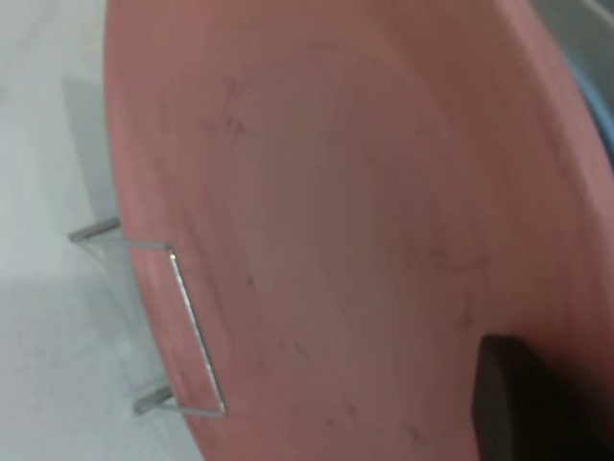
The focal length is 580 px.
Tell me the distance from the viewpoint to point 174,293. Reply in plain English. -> Close to 25.9 centimetres.
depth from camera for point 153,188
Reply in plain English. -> Maybe 24.4 centimetres.
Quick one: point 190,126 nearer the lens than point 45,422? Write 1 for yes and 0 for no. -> 1
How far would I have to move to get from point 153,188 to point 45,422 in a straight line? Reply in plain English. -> They're about 11.5 centimetres apart.
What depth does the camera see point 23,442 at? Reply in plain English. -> The depth is 25.5 centimetres.
